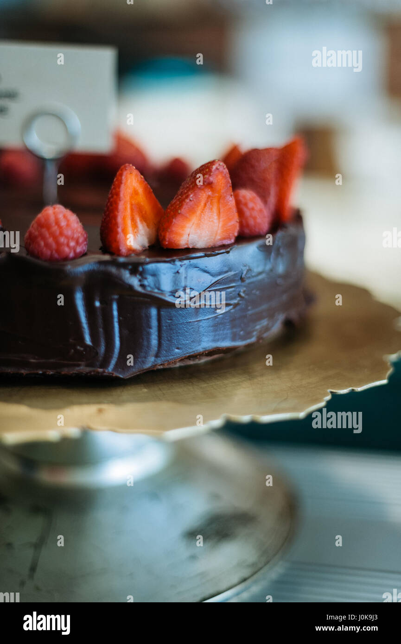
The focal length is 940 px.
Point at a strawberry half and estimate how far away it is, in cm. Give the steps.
Position in the image: (130, 214)
Edges: (125, 255), (133, 165)
Apparent span = √((133 - 125)² + (255 - 165)²) = 90 px
Actual span ≈ 3.0 cm
Distance from the camera = focal length · actual span / apparent span = 940 · 3.0 / 90 = 31.3 cm
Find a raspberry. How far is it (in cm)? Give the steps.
Position in the image: (56, 235)
Edges: (26, 234), (87, 236)
Apparent span = √((87 - 26)² + (236 - 234)²) = 61 px
Actual span ≈ 2.0 cm
Distance from the camera = focal length · actual span / apparent span = 940 · 2.0 / 61 = 30.8 cm
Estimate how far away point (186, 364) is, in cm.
32.9
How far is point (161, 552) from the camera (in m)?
0.333
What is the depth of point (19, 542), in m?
0.338
